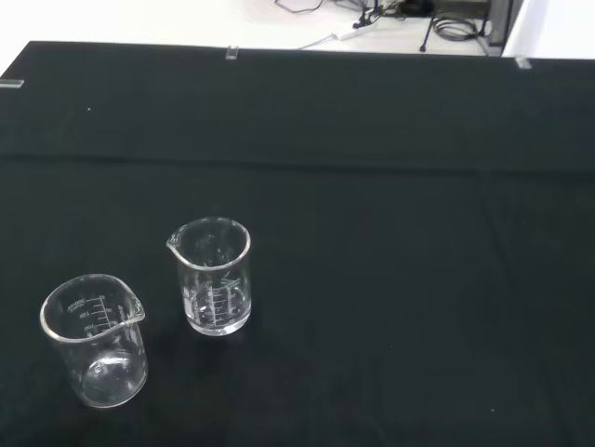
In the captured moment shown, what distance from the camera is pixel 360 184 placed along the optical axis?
0.721 metres

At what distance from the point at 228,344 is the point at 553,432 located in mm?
292

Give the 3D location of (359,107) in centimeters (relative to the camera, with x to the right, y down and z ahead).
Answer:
(8.9, -17.7, 86.0)

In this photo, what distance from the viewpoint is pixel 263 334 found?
0.544 m

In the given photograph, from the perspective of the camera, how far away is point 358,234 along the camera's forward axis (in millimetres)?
652

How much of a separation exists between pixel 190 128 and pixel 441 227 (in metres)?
0.375

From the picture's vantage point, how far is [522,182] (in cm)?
73.5

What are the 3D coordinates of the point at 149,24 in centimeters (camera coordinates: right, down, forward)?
(-73.7, -97.6, 279.5)

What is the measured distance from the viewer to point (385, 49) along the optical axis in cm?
269.5

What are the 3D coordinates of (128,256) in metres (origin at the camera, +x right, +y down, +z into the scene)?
(-0.185, 0.035, 0.615)

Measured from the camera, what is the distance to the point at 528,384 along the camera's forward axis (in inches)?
20.27

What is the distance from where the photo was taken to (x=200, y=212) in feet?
2.201

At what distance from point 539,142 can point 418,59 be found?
0.280m

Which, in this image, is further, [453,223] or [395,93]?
[395,93]

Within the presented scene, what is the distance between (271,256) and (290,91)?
1.185 feet

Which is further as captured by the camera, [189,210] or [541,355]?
[189,210]

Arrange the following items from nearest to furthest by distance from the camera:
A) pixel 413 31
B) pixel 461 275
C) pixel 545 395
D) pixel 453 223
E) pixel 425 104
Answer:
pixel 545 395
pixel 461 275
pixel 453 223
pixel 425 104
pixel 413 31

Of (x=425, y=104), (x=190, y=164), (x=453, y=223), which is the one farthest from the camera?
(x=425, y=104)

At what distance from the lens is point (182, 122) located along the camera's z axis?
0.814 meters

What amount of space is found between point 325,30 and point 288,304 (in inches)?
97.85

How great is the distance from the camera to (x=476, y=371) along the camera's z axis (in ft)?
1.715

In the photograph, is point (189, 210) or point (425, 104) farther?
point (425, 104)

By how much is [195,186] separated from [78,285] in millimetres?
261
